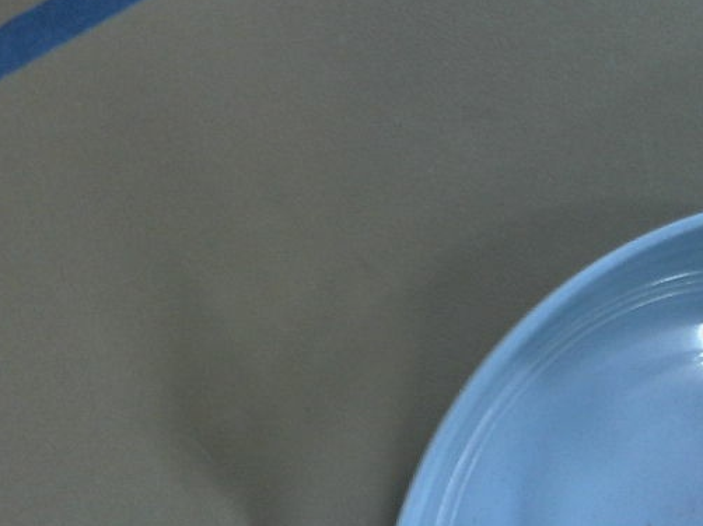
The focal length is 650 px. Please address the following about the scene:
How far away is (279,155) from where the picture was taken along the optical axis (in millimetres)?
157

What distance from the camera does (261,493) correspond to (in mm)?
160

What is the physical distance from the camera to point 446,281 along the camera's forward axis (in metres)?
0.166

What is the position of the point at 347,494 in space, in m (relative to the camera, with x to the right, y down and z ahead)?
(-0.001, 0.059, 0.164)

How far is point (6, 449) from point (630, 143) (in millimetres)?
172

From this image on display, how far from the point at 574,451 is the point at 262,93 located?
118 millimetres

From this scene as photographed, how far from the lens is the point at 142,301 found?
153mm

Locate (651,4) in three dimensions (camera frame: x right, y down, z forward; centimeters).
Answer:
(7.8, -6.7, 17.3)

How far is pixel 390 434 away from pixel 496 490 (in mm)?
30

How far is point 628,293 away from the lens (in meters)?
0.161

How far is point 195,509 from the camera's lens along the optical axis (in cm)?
15.7

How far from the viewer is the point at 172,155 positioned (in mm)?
153

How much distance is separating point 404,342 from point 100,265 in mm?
75

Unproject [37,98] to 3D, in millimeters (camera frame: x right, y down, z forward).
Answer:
(-71, -37, 147)

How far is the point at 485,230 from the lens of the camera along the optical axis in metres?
0.167

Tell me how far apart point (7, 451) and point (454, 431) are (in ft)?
0.342

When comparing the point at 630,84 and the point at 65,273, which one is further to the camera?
the point at 630,84

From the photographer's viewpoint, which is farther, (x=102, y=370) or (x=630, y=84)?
(x=630, y=84)

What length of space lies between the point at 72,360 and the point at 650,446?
0.146 metres

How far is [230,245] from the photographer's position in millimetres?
156
